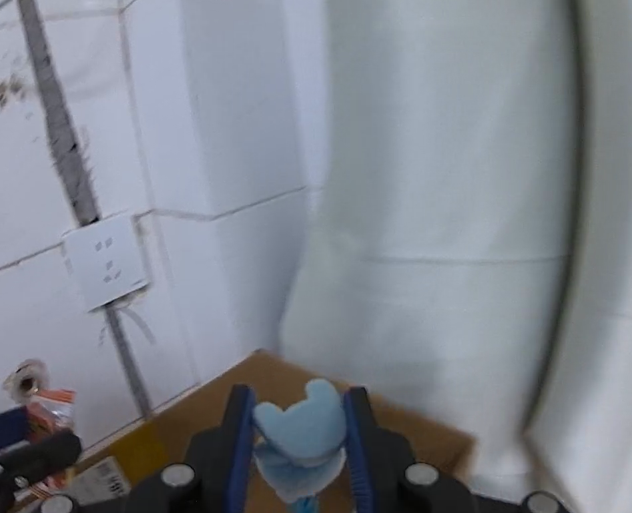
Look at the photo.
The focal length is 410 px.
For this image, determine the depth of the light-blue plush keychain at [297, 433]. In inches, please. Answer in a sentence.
In camera coordinates, the light-blue plush keychain at [297, 433] has a depth of 4.1 in.

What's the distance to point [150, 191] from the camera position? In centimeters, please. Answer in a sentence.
The range from the camera to point [150, 191] is 43.6 cm.

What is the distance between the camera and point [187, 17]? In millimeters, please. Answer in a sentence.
The range from the camera to point [187, 17] is 301 mm.

